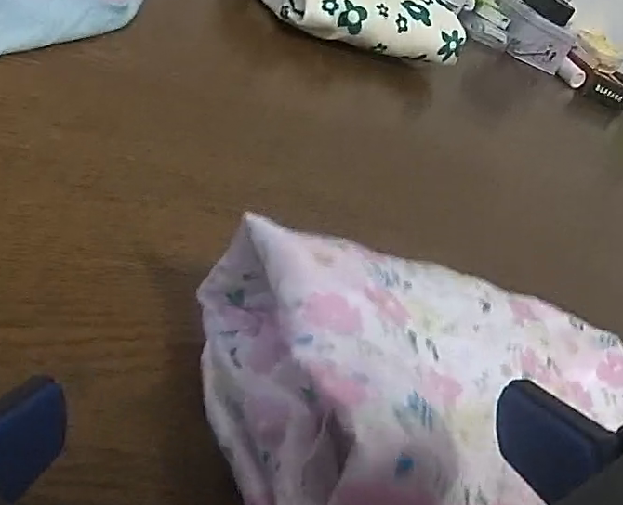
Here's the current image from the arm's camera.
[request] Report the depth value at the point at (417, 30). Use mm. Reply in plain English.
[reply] It's about 543 mm away.
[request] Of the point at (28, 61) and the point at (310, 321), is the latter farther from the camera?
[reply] nope
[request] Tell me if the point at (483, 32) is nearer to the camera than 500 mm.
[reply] nope
